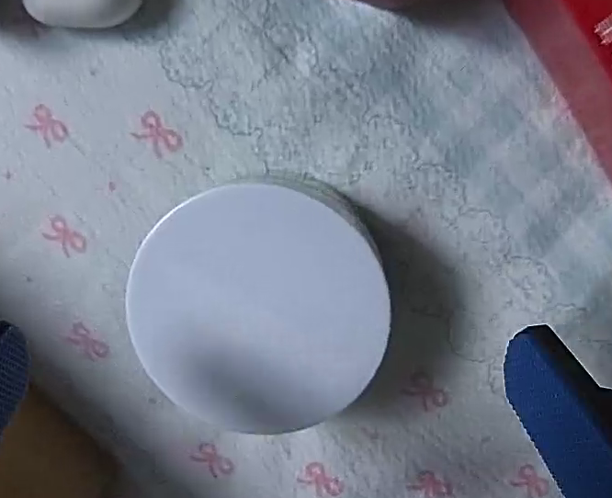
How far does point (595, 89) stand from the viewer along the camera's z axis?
0.446ft

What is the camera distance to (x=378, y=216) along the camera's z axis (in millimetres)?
172

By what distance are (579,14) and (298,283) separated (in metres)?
0.098

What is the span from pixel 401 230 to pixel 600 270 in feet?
0.224

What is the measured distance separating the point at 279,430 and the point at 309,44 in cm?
11.1

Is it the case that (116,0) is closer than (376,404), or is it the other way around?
(116,0)

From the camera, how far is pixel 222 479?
19.1 centimetres

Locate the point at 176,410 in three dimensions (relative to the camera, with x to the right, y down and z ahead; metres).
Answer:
(-0.044, 0.057, 0.188)

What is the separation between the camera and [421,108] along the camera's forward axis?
0.165m

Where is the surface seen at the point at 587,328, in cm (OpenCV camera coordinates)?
(9.2, 2.9, 16.9)

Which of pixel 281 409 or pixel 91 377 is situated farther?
pixel 91 377

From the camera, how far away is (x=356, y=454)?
0.605ft

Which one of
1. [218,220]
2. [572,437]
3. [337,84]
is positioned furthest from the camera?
[337,84]

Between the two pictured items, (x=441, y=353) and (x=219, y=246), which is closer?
(x=219, y=246)

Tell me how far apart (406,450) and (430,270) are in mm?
63

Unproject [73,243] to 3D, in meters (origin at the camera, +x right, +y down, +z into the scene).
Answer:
(-0.078, 0.000, 0.179)

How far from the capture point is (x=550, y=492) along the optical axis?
182mm

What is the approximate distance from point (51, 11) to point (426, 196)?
13.0cm

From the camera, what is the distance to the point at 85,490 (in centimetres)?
17.3

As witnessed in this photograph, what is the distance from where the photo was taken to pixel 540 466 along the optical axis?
18.1 centimetres

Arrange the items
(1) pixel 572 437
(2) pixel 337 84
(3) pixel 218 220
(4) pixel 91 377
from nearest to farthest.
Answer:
(1) pixel 572 437
(3) pixel 218 220
(2) pixel 337 84
(4) pixel 91 377

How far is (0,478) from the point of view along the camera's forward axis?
14.5 centimetres

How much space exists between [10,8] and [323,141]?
0.118 metres
